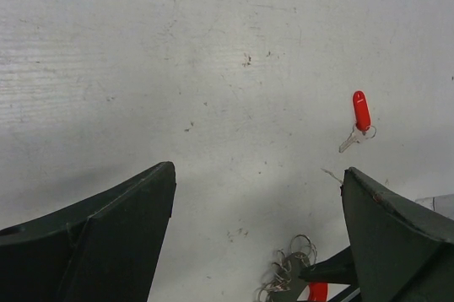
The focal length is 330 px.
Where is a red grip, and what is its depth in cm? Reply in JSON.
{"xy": [359, 98], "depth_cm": 39.0}
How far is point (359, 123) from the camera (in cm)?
39.3
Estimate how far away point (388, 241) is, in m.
0.09
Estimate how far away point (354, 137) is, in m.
0.39
